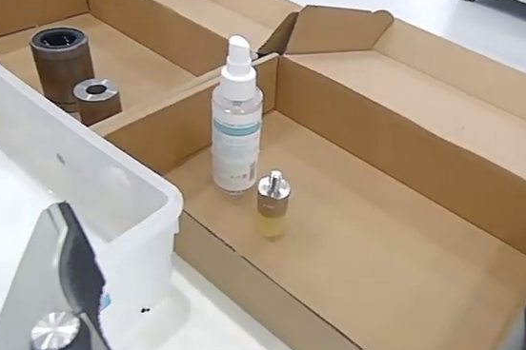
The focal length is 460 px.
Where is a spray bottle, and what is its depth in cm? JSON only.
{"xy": [235, 124], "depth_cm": 35.9}
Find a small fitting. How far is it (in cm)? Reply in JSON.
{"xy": [271, 209], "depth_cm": 36.0}
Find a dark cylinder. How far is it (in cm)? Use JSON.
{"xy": [59, 64], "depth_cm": 42.4}
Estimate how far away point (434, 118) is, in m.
0.446
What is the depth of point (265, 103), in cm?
49.3
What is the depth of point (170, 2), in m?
0.567
